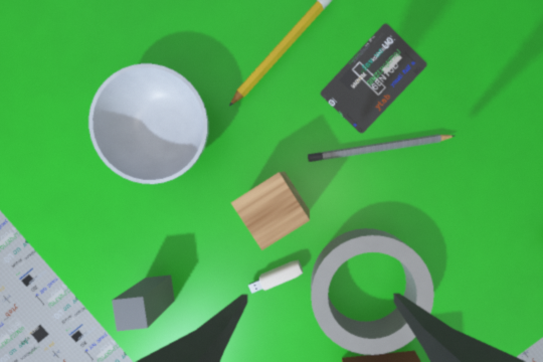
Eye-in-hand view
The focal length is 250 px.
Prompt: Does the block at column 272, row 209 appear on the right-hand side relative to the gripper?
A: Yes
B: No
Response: B

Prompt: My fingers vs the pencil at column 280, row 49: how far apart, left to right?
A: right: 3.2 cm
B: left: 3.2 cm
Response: B

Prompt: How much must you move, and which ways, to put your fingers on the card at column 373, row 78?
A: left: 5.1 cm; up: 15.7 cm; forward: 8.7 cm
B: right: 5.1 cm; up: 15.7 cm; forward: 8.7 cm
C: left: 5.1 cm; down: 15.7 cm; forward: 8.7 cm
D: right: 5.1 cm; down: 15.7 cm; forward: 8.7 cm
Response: B

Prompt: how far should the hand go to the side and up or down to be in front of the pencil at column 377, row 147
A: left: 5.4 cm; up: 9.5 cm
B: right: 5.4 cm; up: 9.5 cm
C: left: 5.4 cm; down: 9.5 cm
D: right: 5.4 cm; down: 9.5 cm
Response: B

